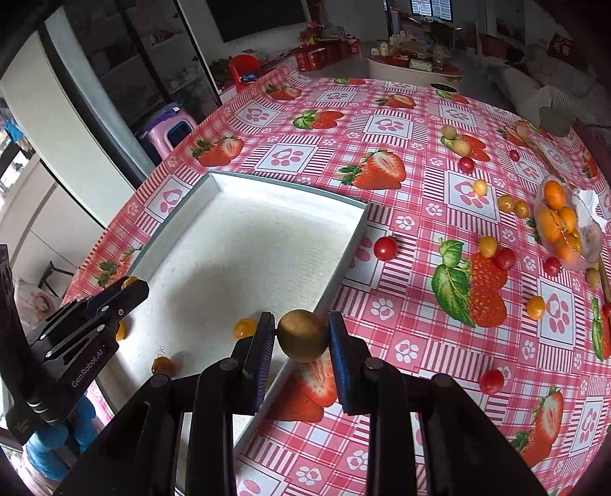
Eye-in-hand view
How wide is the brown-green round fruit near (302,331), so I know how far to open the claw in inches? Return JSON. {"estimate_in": 1.0}
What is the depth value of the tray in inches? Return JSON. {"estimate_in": 9.2}
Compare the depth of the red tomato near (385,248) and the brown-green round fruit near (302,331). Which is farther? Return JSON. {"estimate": "red tomato"}
